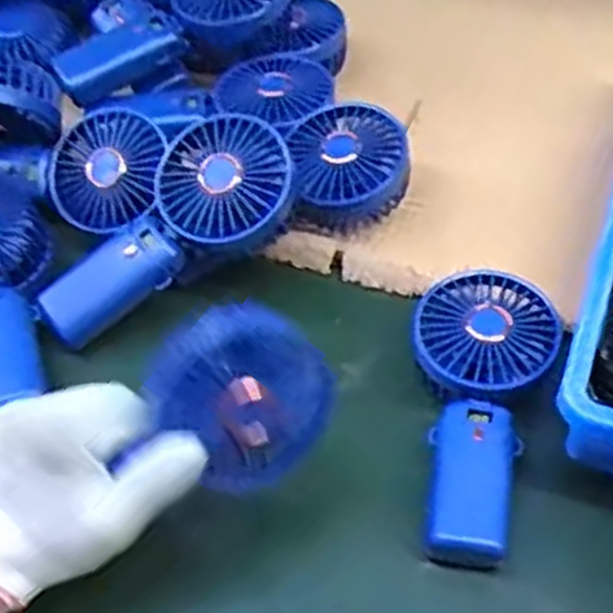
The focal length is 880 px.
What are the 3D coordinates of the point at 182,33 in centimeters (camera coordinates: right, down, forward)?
(-9.0, -20.0, 68.0)

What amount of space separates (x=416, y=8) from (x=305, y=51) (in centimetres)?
22.4

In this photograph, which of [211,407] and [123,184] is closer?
[211,407]

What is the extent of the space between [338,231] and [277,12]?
0.575 feet

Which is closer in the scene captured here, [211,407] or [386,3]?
[211,407]

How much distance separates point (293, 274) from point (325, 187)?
0.07m

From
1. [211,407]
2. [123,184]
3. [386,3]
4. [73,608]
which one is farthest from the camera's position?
[386,3]

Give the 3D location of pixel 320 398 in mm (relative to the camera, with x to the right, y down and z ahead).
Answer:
(7, 47, 444)

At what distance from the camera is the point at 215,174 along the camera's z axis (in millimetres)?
572

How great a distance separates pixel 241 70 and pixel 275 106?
0.06m

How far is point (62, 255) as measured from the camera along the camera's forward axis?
2.012ft

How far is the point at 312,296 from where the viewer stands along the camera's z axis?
0.61 m

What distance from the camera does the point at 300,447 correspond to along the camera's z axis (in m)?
0.45

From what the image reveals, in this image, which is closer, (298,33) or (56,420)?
(56,420)

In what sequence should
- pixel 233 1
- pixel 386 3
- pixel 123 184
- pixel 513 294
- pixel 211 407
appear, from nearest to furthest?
pixel 211 407, pixel 513 294, pixel 123 184, pixel 233 1, pixel 386 3

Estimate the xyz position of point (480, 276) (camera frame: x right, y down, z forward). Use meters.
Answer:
(0.109, -0.018, 0.547)

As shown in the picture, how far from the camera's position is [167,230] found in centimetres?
57.2

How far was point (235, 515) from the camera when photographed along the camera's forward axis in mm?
474

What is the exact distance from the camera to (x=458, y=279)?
21.71 inches

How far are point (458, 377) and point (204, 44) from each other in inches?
13.11

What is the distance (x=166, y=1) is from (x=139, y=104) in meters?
0.08

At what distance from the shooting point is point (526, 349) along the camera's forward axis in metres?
0.52

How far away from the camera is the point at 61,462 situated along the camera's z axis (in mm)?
415
